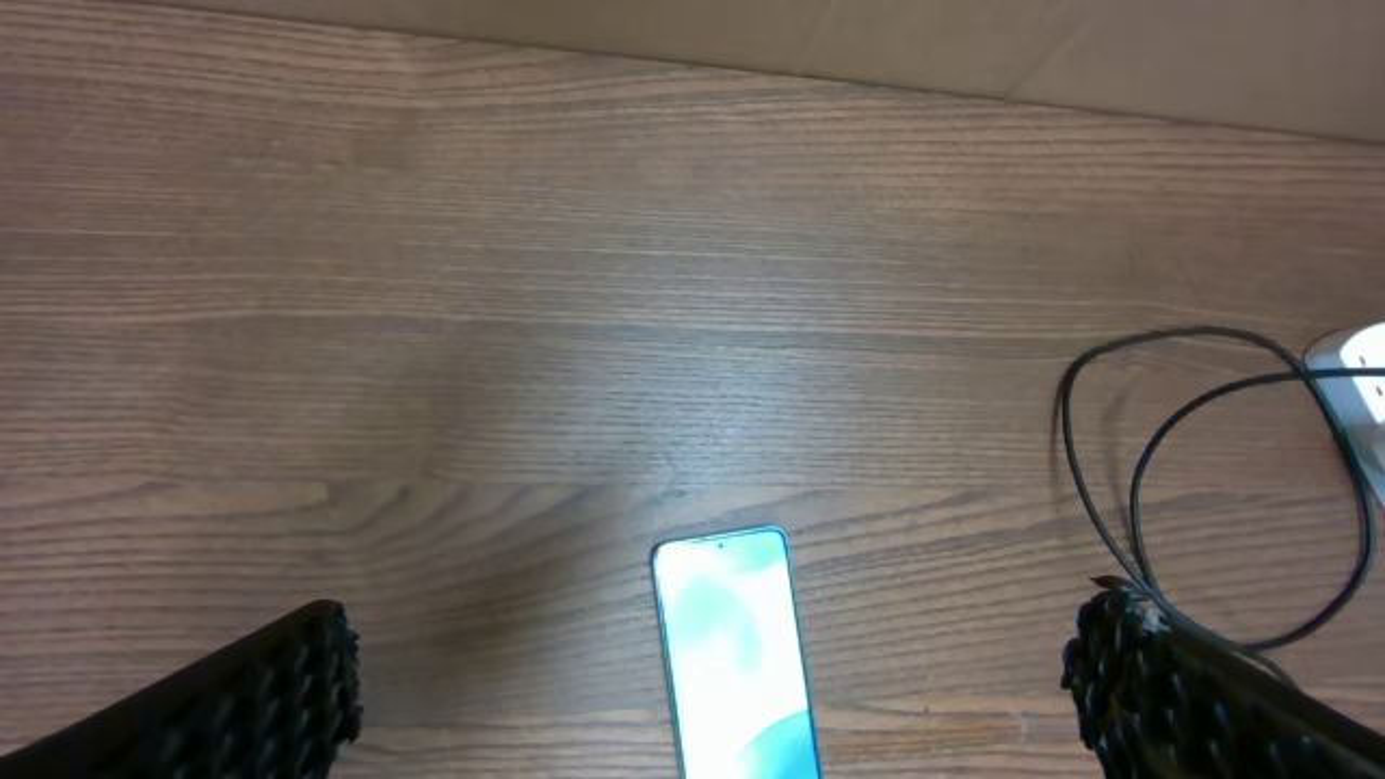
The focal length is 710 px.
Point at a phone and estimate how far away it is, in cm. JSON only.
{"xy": [723, 574], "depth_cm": 38.6}
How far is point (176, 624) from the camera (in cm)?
34.5
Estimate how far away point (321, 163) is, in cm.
38.4
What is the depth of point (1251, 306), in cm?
48.1
